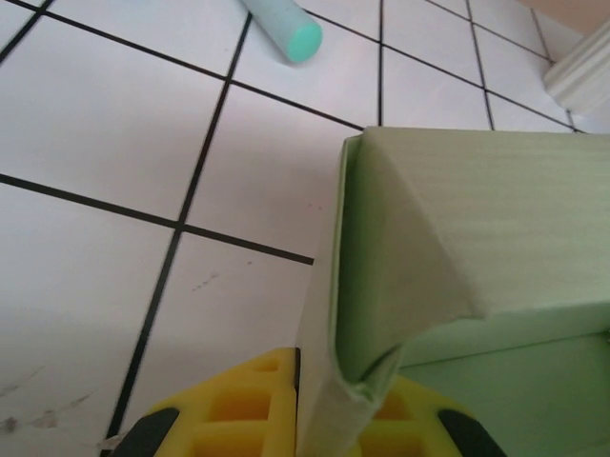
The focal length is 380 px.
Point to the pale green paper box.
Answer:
[477,219]

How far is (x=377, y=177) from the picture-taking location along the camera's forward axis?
8.1 centimetres

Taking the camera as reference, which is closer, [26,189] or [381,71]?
[26,189]

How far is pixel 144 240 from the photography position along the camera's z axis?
0.160 meters

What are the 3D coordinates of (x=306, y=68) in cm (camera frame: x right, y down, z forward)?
(0.2, -10.7, 24.7)

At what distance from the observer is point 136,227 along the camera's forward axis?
16.1 centimetres

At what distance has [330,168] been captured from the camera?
0.215m

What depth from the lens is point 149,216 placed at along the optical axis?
6.50 inches

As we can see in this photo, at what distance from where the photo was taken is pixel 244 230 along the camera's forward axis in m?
0.178

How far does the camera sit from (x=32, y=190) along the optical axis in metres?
0.153

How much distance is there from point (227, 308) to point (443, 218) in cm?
11.5

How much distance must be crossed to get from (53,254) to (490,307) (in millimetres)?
154

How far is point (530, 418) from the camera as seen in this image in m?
0.142

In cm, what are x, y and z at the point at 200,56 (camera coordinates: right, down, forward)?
(-6.0, -10.2, 21.9)

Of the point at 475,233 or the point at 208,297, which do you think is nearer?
the point at 475,233

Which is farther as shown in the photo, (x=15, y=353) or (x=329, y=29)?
(x=329, y=29)

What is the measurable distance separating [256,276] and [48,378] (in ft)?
0.276

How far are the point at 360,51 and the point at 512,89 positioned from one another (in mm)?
155
